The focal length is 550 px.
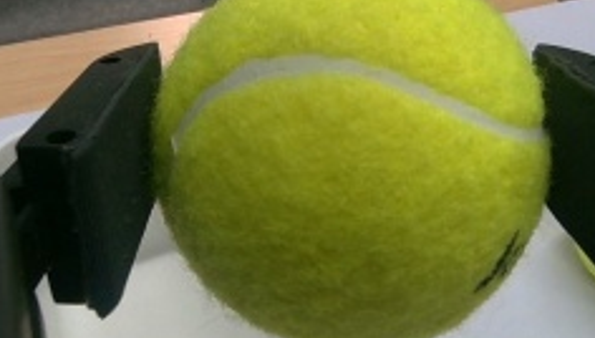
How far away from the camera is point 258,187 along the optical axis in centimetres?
8.2

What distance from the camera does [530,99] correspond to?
0.090 m

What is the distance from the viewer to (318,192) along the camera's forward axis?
79 millimetres

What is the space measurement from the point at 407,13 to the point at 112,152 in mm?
50

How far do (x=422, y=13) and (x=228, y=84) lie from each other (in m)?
0.032

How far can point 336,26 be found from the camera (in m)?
0.081

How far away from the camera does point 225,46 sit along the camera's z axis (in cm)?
8.6

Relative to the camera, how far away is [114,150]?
8.5 centimetres

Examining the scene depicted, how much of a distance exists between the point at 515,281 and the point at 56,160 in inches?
10.75

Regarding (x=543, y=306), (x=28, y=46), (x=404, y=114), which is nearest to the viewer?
(x=404, y=114)

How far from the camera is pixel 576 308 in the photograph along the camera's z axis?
287mm

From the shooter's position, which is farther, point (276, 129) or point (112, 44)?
point (112, 44)

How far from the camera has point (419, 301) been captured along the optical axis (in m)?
0.086

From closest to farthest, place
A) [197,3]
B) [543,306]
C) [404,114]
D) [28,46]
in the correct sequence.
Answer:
[404,114]
[543,306]
[28,46]
[197,3]

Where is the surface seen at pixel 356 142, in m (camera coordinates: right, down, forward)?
(0.008, -0.004, 0.078)

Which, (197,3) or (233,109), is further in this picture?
(197,3)

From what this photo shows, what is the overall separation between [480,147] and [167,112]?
0.052 metres

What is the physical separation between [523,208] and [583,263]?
0.254 meters

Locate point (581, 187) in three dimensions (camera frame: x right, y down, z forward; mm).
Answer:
(48, 3, 92)

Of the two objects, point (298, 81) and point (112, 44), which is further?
point (112, 44)

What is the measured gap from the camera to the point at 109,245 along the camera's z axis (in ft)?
0.276

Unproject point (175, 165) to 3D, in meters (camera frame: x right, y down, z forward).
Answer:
(-0.020, -0.001, 0.092)

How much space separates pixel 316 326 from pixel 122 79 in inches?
2.06
